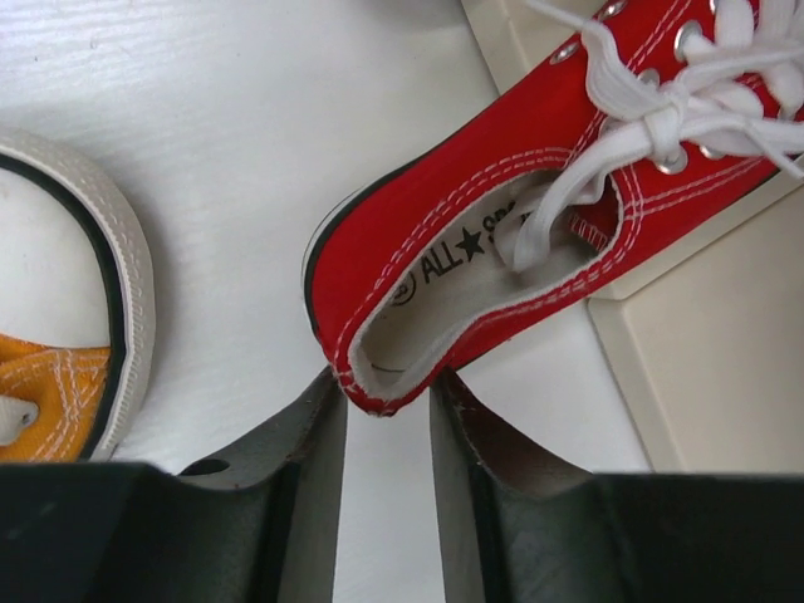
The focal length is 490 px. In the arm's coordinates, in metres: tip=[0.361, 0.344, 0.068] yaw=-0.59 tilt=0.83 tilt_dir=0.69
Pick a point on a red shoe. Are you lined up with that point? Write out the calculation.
Red shoe: at (598, 162)
Going straight down, the gripper lands at: (389, 372)
Offset right in the image ≈ 0.043 m
Offset up in the image ≈ 0.059 m
Image right, in the arm's axes = (cos(yaw), sin(yaw)) = (cos(-0.59), sin(-0.59)) = (0.831, -0.556)
Image up, in the arm's axes = (-sin(yaw), cos(yaw)) = (0.556, 0.831)
Move = offset right · image right + offset up · image up = 0.043 · (0.831, -0.556) + 0.059 · (0.556, 0.831) = (0.069, 0.025) m
New position = tip + move = (0.361, 0.344) + (0.069, 0.025) = (0.430, 0.369) m
Distance to move = √(0.069² + 0.025²) = 0.073 m
Lined up (within 0.02 m)? 0.073 ≥ 0.02, so no
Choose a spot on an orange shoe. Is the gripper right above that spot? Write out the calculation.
Orange shoe: at (77, 277)
Going straight down, the gripper lands at: (389, 372)
Offset right in the image ≈ -0.084 m
Offset up in the image ≈ 0.029 m
Image right, in the arm's axes = (cos(yaw), sin(yaw)) = (cos(-0.59), sin(-0.59)) = (0.831, -0.556)
Image up, in the arm's axes = (-sin(yaw), cos(yaw)) = (0.556, 0.831)
Move = offset right · image right + offset up · image up = -0.084 · (0.831, -0.556) + 0.029 · (0.556, 0.831) = (-0.054, 0.071) m
New position = tip + move = (0.361, 0.344) + (-0.054, 0.071) = (0.307, 0.415) m
Distance to move = √((-0.054)² + 0.071²) = 0.089 m
Lined up (within 0.02 m)? 0.089 ≥ 0.02, so no
